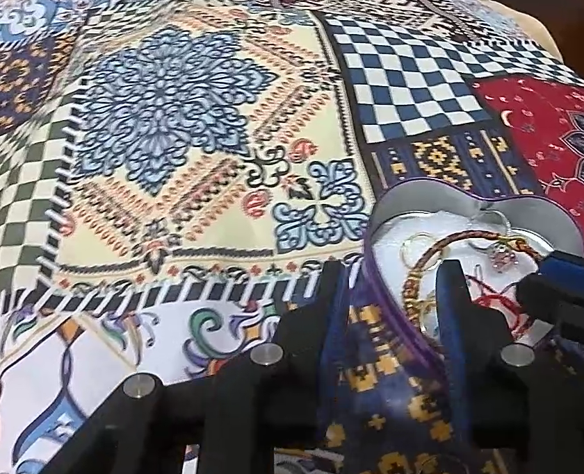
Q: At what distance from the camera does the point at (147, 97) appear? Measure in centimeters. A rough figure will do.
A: about 24 centimeters
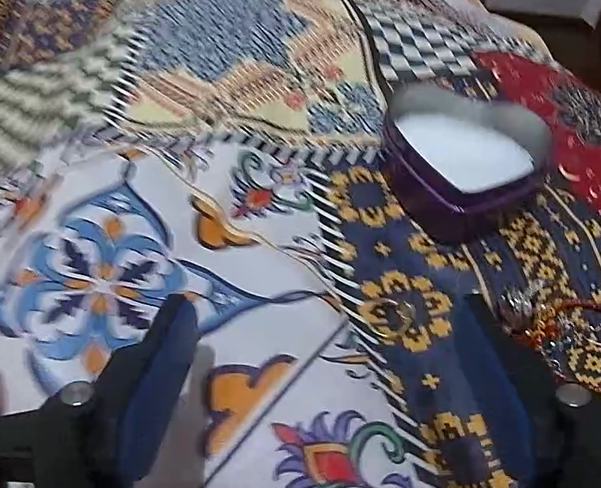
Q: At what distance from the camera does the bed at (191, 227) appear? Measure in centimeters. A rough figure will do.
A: about 20 centimeters
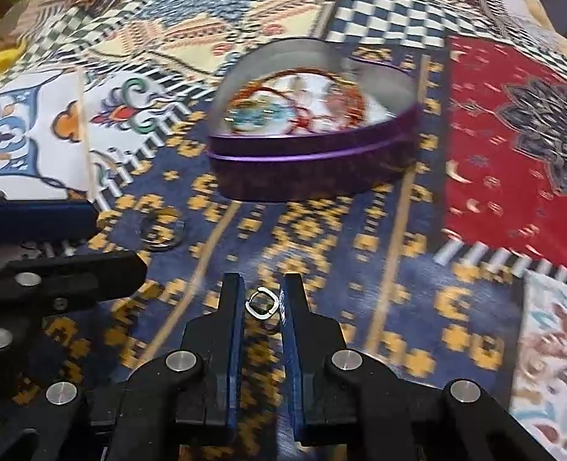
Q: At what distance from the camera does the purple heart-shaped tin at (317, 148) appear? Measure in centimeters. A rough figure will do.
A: about 15 centimeters
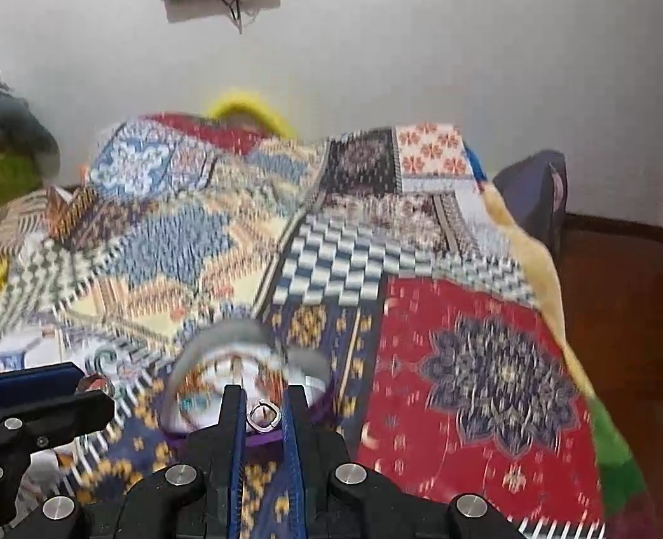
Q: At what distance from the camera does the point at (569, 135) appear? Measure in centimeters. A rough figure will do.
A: about 133 centimeters
